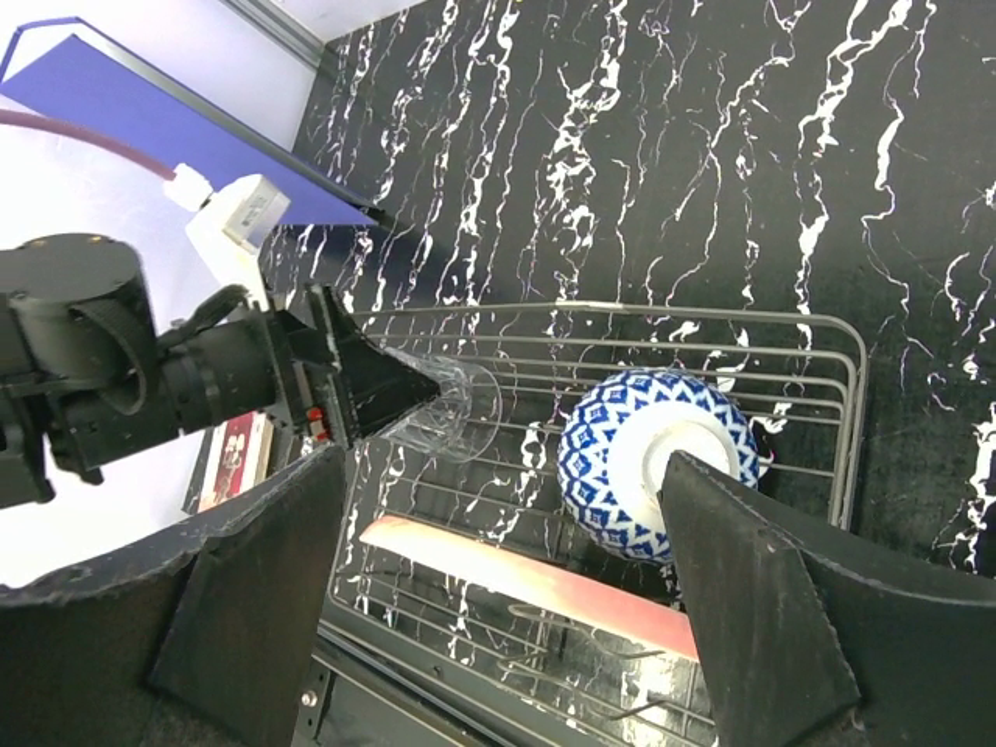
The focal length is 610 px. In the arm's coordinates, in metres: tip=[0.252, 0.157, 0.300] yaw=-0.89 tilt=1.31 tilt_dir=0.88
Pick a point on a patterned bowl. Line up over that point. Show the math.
Patterned bowl: at (645, 413)
Spot straight below the gripper: (790, 549)
Offset right in the picture ≈ -0.034 m
Offset up in the picture ≈ 0.063 m
Picture right, in the arm's axes = (cos(yaw), sin(yaw)) = (cos(-0.89), sin(-0.89)) = (0.629, -0.777)
Picture up, in the arm's axes = (-sin(yaw), cos(yaw)) = (0.777, 0.629)
Move = offset right × picture right + offset up × picture up = -0.034 × (0.629, -0.777) + 0.063 × (0.777, 0.629) = (0.028, 0.066) m
Goal = tip + move = (0.252, 0.157) + (0.028, 0.066) = (0.280, 0.223) m
Length of the move = √(0.028² + 0.066²) = 0.072 m
Lined up to begin with (within 0.02 m)? 0.072 ≥ 0.02, so no
